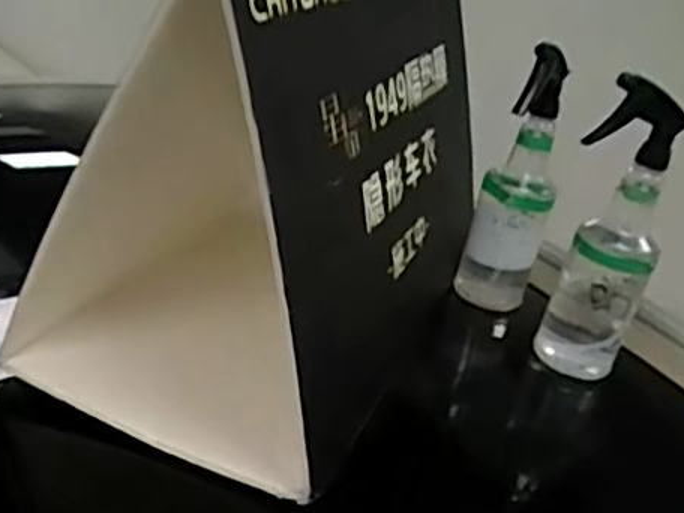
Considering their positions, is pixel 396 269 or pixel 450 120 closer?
pixel 396 269

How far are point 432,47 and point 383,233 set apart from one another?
290mm

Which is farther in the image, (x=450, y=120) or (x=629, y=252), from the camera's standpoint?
(x=450, y=120)

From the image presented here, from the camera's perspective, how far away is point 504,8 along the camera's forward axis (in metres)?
1.608

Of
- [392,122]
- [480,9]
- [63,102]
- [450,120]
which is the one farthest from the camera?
[63,102]

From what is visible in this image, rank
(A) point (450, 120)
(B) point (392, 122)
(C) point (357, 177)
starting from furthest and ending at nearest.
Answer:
(A) point (450, 120)
(B) point (392, 122)
(C) point (357, 177)

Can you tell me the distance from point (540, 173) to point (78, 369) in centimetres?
59.1

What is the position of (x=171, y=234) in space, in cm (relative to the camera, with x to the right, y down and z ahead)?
(-20.6, -2.6, 101.6)

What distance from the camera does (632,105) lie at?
2.796ft

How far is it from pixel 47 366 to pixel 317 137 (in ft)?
1.036

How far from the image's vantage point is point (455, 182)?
1078 millimetres

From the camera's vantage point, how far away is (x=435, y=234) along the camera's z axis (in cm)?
99.4

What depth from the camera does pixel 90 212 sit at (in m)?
0.952

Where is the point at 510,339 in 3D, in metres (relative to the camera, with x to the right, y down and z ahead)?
(0.212, 0.105, 1.068)

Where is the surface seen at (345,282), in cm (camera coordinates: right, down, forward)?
(0.3, 2.4, 78.4)

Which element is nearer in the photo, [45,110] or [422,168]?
[422,168]

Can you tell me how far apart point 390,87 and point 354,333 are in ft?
0.797

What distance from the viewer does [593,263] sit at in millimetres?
915

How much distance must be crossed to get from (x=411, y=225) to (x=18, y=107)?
117.0cm

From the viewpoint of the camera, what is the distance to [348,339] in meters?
0.816

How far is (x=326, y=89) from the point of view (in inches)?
26.91

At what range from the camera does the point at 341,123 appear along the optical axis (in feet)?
2.300

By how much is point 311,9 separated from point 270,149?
121 millimetres
